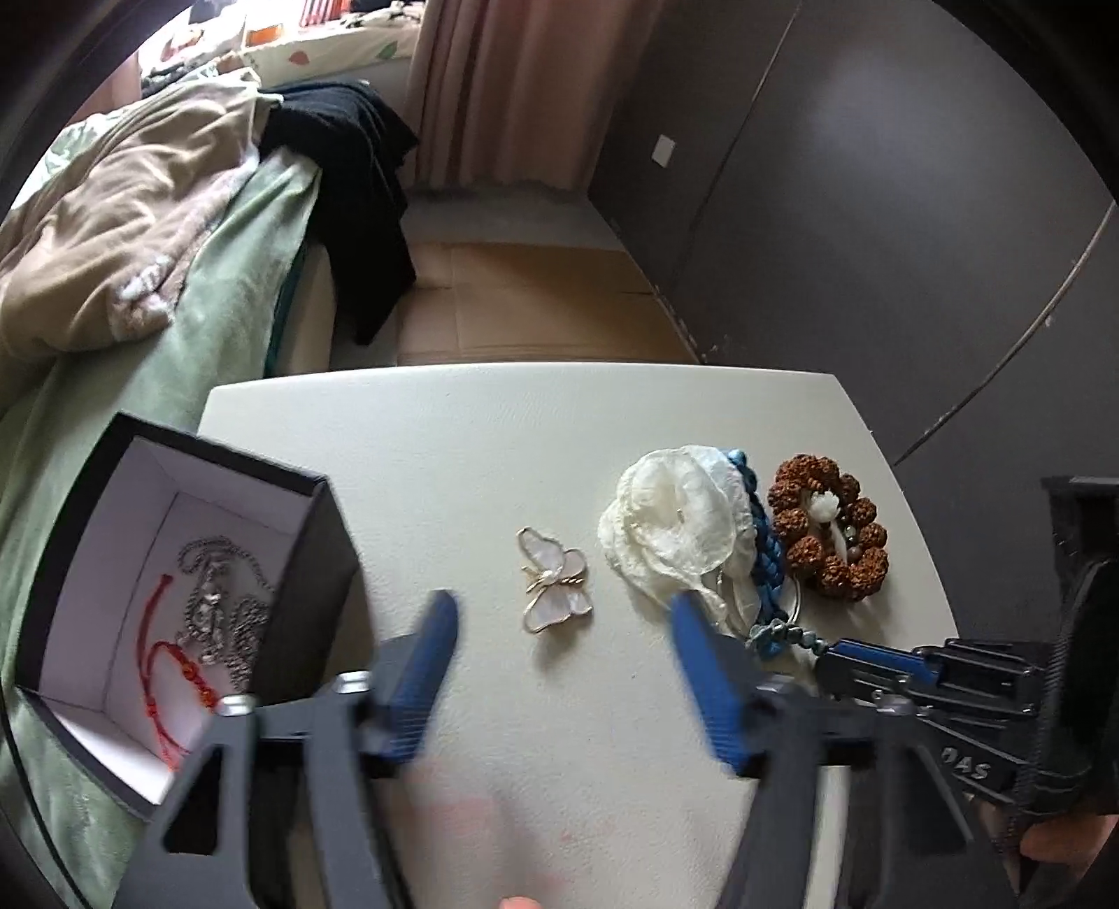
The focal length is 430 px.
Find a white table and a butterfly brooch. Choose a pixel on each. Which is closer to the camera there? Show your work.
White table: at (490, 448), depth ≈ 19.3 cm
Butterfly brooch: at (554, 579), depth ≈ 16.9 cm
Compare the depths: 16.9 < 19.3
Answer: butterfly brooch
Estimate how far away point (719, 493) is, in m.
0.179
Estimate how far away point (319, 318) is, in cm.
52.3
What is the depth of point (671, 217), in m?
0.962
